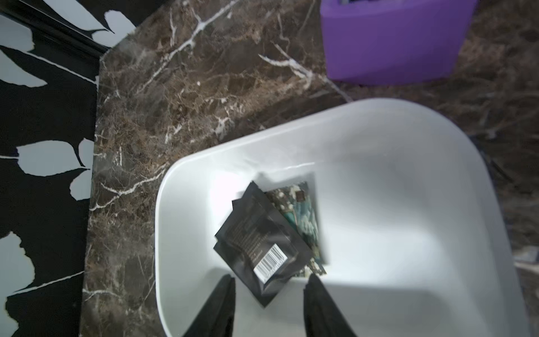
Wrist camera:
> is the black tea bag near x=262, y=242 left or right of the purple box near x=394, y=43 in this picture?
left
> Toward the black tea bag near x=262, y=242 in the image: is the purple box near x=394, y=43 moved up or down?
down
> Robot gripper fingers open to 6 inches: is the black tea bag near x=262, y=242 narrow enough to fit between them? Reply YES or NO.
YES
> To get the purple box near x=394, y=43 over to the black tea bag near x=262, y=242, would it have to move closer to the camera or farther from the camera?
farther
